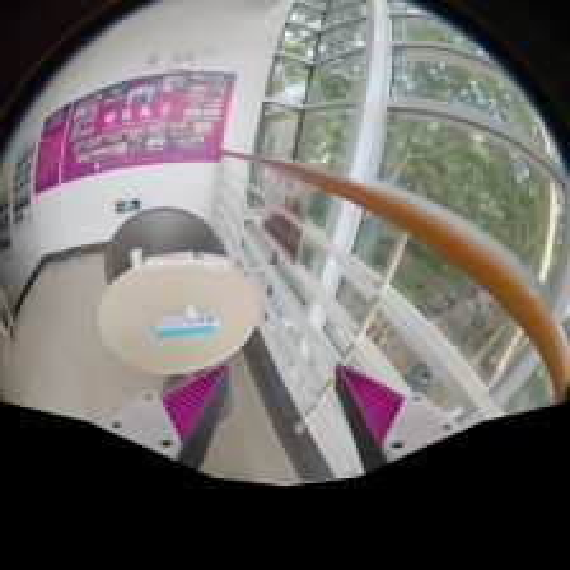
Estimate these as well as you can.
farther from camera: the grey curved chair near (148,245) than the round white table near (179,316)? Reply YES or NO. Answer: YES
What's the 3D distance the grey curved chair near (148,245) to the curved wooden handrail near (382,199), in cm? A rough figure will do. Answer: approx 143 centimeters
What depth does the camera see the point at (181,207) at, in cm? A rough figure will do. Answer: Maybe 238 centimeters.
Which of the two, the curved wooden handrail near (382,199) or the point at (103,288), is further from the camera? Answer: The point at (103,288) is the farther one.
